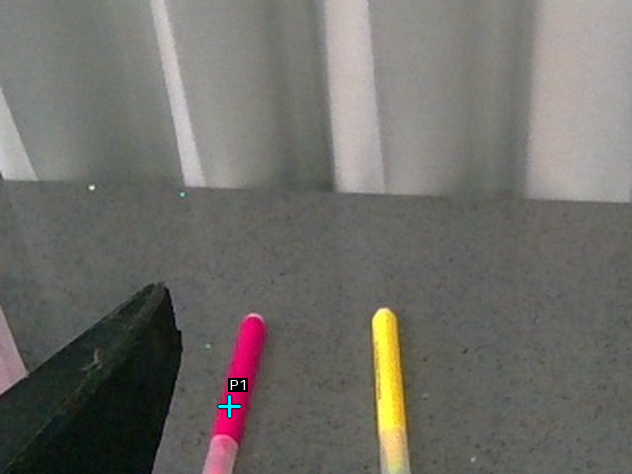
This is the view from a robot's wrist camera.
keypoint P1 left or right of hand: left
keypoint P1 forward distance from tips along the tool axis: 0.232 meters
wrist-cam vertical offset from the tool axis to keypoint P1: 0.287 meters down
